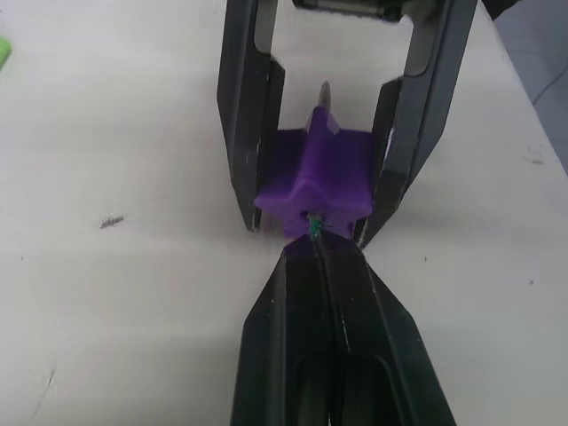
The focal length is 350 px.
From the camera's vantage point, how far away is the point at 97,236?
0.11m

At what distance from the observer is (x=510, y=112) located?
0.493 feet

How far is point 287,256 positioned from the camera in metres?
0.08

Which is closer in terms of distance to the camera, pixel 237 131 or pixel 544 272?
pixel 237 131

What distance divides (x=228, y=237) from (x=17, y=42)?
150 mm

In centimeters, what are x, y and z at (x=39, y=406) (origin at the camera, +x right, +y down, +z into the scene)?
(-6.0, 4.8, 8.5)

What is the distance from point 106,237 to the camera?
0.364 feet

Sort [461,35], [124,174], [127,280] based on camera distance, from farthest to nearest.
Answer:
[124,174]
[127,280]
[461,35]

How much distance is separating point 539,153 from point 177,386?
0.503 feet

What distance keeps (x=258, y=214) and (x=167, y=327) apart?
0.04 metres

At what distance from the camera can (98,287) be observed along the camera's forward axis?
102 millimetres

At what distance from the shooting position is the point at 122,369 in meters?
0.09

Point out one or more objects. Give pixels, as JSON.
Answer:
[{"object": "lace", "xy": [313, 228]}]

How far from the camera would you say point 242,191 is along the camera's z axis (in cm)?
9.5

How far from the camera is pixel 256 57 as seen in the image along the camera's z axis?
8.5 centimetres

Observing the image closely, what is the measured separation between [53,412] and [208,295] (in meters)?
0.05

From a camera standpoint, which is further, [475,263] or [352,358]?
[475,263]

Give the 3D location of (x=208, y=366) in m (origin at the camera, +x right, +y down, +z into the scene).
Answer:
(-0.020, 0.040, 0.091)
